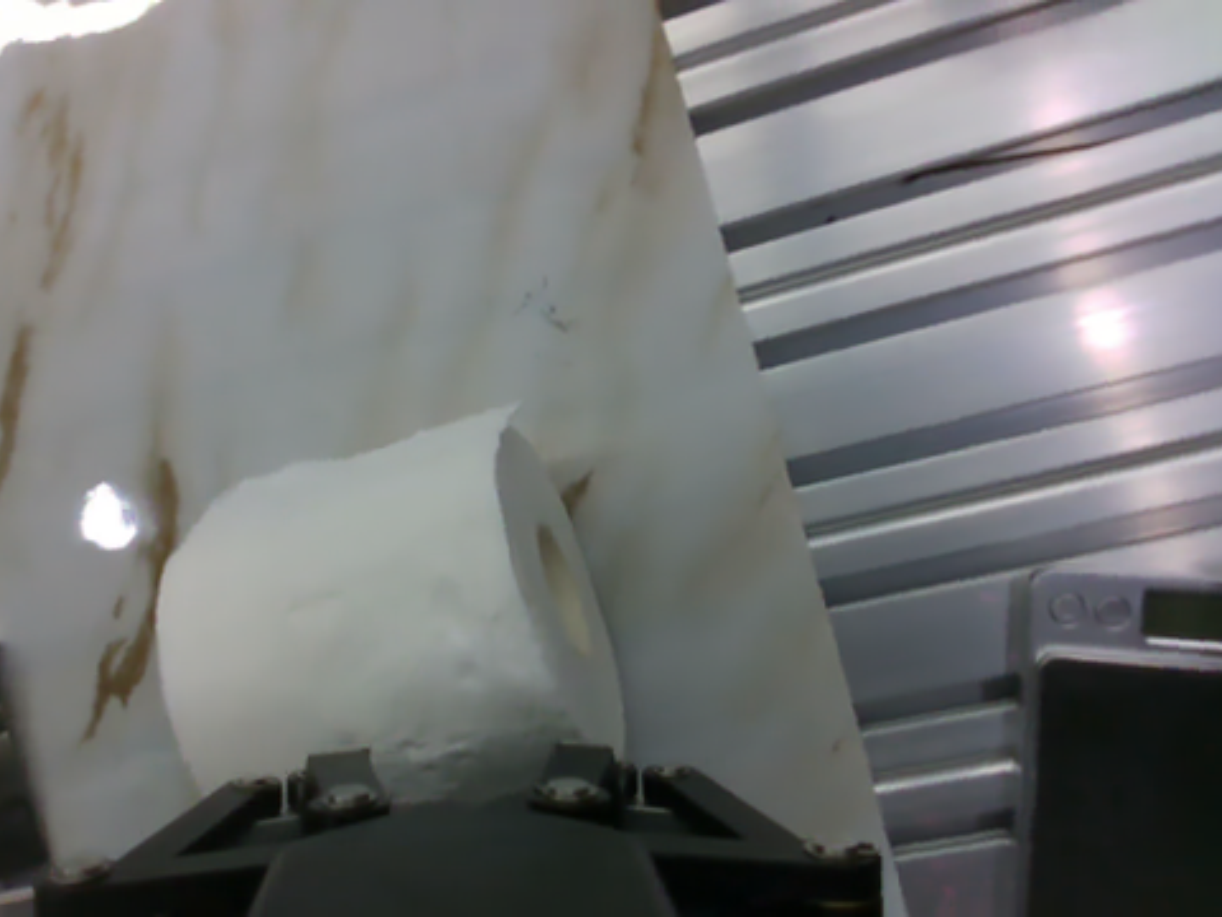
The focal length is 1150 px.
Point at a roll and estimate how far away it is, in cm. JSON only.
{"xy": [378, 615], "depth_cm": 30.1}
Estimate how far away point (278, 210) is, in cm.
41.3
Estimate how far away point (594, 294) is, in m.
0.387
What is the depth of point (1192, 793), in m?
0.333
